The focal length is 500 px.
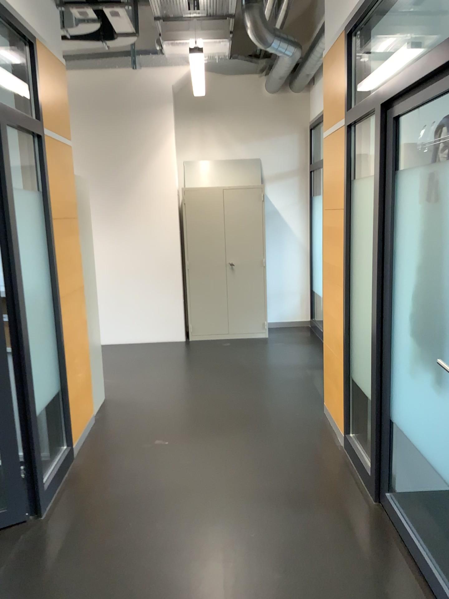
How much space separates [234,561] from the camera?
228 cm

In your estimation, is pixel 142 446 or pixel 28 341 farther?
pixel 142 446

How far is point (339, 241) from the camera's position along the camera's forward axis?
320 centimetres

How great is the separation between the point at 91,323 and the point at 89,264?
18.5 inches

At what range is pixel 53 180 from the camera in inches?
122

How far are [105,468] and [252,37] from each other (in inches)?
147

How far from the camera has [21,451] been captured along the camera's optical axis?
2582 millimetres

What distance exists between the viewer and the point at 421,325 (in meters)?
2.15

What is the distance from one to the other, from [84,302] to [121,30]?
2147 mm

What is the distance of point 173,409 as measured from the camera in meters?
4.09

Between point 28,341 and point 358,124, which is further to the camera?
point 358,124

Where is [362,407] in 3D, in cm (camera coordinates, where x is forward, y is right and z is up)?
(301, 84, -69)

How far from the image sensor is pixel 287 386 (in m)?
4.57

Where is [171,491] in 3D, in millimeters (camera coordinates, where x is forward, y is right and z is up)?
(2871, -304, -1140)

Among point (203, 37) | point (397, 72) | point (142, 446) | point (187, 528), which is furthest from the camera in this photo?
point (203, 37)

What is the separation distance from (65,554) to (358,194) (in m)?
2.48

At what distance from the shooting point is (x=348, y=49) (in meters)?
2.91

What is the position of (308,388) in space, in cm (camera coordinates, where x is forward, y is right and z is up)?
(448, 76, -86)

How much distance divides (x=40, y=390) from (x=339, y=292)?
1.96m

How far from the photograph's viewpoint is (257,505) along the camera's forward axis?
8.87 feet

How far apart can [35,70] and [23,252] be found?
1.19 m

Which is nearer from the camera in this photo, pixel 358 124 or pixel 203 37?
pixel 358 124

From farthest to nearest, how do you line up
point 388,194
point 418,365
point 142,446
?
1. point 142,446
2. point 388,194
3. point 418,365
